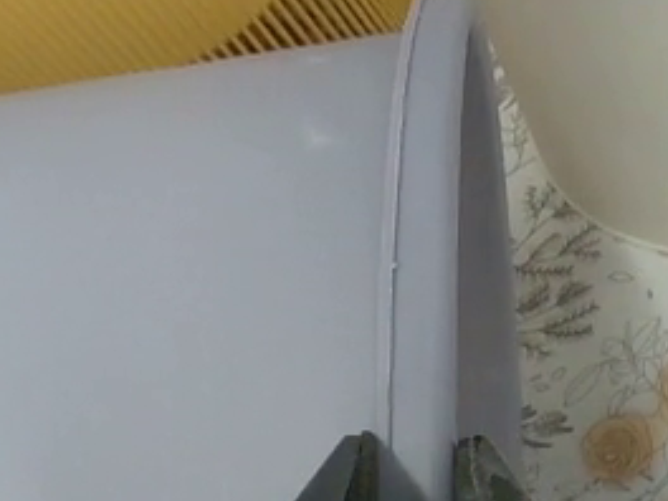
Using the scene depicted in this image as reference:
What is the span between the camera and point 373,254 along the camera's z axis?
0.514 feet

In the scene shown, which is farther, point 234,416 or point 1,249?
point 1,249

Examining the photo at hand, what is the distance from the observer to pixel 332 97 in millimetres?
180

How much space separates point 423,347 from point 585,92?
8.54 inches

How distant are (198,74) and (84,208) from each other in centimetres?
3.8

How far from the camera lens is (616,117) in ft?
1.10

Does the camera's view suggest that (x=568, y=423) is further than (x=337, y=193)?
Yes

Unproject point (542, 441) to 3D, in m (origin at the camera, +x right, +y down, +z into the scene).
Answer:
(0.081, 0.074, 0.372)

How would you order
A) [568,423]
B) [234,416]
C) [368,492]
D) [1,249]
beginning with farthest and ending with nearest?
1. [568,423]
2. [1,249]
3. [234,416]
4. [368,492]

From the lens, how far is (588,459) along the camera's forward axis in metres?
0.36

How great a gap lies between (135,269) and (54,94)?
60 millimetres

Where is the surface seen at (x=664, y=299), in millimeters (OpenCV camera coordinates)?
(129, 19, 377)

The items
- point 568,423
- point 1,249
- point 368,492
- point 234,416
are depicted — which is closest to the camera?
point 368,492

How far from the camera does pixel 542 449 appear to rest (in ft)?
1.22

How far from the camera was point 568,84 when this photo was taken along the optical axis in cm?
33.8

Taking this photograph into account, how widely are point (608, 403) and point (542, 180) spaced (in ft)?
0.37

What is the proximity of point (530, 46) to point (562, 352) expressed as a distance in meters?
0.12

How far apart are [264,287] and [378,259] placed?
0.065ft

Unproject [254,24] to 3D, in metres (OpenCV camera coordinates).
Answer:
(-0.031, -0.091, 0.417)

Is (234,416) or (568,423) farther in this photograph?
(568,423)

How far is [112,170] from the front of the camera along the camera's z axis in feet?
0.61

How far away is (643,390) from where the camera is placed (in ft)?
1.19

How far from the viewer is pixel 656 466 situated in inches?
13.62
